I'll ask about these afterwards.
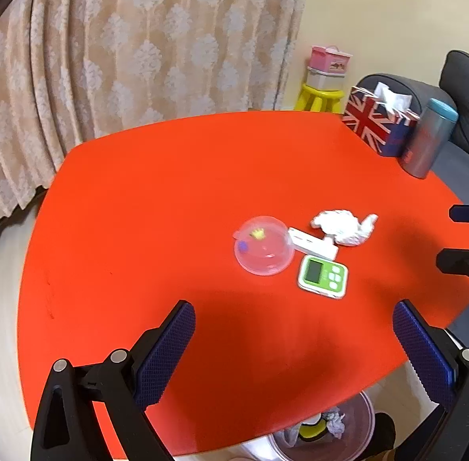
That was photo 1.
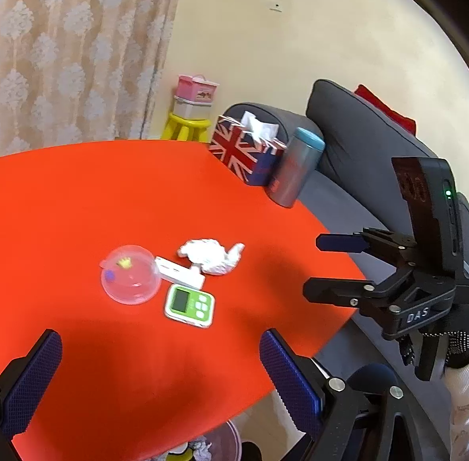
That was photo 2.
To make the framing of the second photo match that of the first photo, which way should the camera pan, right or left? left
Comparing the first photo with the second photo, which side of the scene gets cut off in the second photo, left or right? left
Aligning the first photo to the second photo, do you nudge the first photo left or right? left
